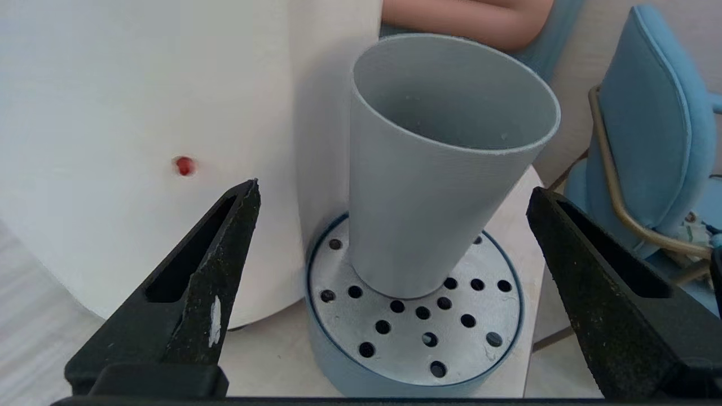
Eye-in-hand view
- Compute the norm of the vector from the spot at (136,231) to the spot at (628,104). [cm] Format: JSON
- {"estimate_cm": 78}
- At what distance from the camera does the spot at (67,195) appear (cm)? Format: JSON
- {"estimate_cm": 15}
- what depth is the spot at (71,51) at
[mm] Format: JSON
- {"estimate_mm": 107}
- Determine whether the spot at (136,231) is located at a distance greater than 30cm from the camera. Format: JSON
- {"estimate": false}
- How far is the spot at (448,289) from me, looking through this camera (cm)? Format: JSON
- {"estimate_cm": 21}
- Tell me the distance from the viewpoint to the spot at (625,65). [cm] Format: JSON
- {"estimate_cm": 69}
